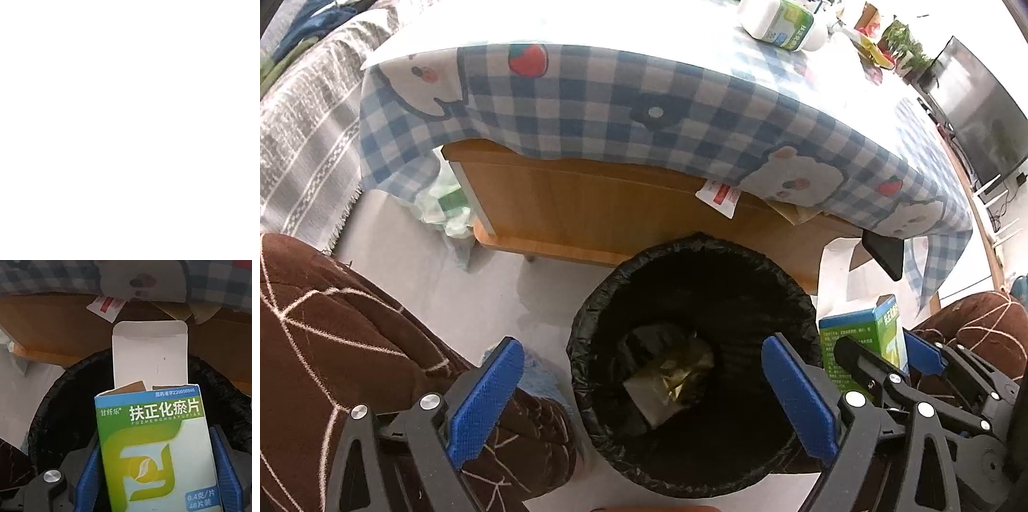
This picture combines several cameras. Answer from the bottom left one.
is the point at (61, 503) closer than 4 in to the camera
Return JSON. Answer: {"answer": true}
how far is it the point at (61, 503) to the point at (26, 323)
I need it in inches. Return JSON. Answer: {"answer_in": 13.2}
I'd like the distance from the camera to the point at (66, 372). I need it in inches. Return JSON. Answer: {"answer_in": 12.6}
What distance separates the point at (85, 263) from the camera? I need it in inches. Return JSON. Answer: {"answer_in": 6.7}
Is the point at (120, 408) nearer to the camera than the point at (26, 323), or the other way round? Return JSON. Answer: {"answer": "point at (120, 408)"}
